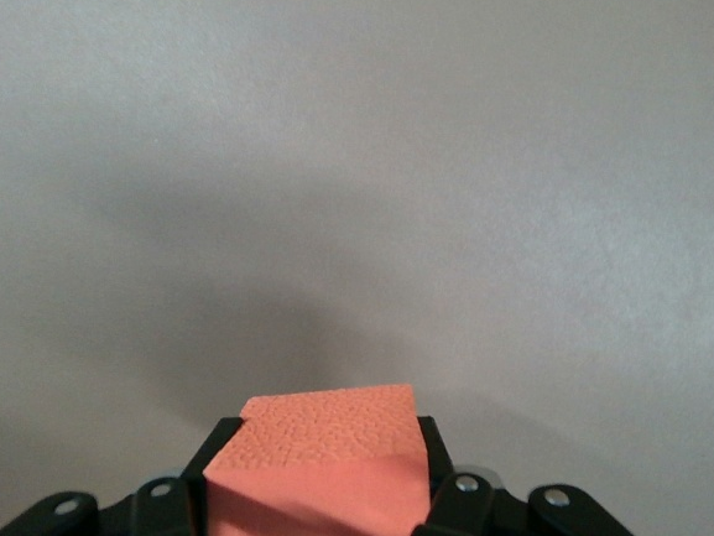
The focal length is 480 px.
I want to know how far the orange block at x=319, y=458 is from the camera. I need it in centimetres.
13.2 cm.
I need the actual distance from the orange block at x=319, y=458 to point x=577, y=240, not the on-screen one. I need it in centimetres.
16.9 cm.
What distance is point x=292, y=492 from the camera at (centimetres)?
12.7 cm.
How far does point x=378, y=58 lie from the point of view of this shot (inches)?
9.4 in.
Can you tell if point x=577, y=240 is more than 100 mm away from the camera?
Yes.
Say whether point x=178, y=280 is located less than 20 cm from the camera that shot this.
No.
